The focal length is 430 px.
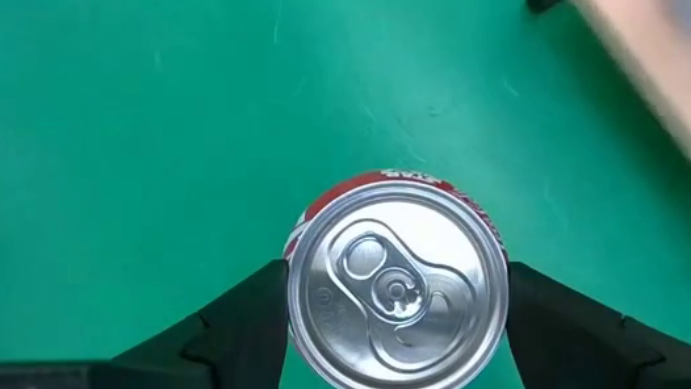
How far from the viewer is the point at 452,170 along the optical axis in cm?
25.5

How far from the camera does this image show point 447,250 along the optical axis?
99 mm

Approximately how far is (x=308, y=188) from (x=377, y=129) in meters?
0.056

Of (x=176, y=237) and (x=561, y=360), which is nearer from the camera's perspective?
(x=561, y=360)

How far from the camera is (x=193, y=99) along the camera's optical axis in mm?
281

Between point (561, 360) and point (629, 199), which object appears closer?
point (561, 360)

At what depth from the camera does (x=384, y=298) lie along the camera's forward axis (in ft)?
0.328

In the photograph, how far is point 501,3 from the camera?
26.1 centimetres

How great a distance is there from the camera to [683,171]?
23.7cm

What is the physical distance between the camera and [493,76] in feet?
0.843

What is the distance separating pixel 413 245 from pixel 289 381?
191 millimetres

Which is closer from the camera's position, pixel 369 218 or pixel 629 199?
pixel 369 218

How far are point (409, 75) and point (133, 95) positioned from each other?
0.181 meters

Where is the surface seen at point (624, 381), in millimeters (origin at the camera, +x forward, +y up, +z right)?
(61, -28, 41)

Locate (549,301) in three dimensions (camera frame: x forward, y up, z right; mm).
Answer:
(81, -21, 39)

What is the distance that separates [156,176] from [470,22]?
0.220 metres

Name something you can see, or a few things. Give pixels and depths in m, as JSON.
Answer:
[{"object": "red cola can", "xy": [400, 291], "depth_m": 0.099}]

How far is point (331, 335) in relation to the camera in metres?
0.101
